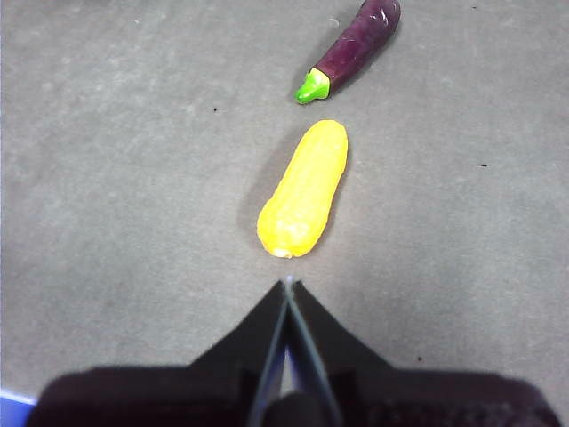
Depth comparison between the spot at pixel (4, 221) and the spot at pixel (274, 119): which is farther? spot at pixel (274, 119)
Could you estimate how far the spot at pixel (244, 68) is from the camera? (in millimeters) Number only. 394
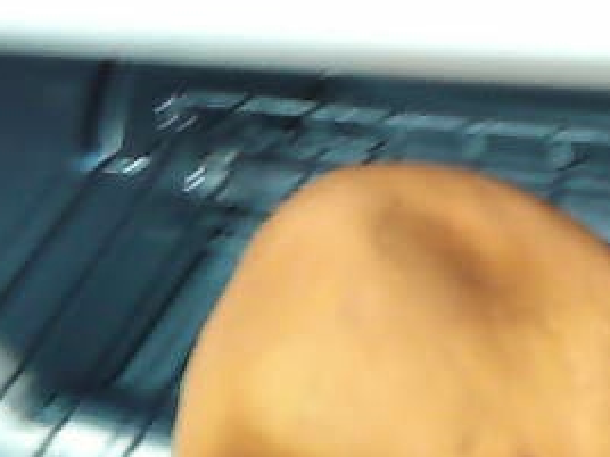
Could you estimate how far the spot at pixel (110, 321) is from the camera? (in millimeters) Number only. 315
